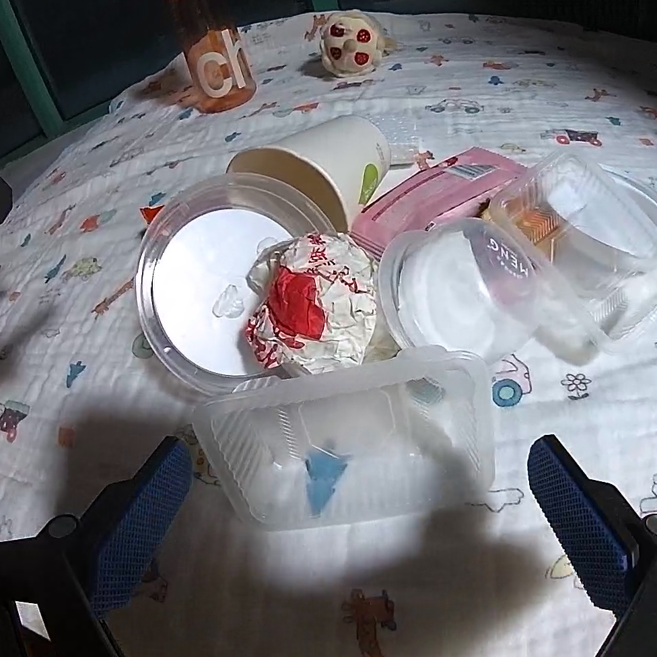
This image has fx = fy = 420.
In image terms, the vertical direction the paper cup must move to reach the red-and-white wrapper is down.
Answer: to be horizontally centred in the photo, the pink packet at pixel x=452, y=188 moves left.
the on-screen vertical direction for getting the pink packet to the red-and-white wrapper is down
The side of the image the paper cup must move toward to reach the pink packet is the right.
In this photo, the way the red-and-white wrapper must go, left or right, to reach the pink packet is right.
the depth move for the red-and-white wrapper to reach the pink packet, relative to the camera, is farther
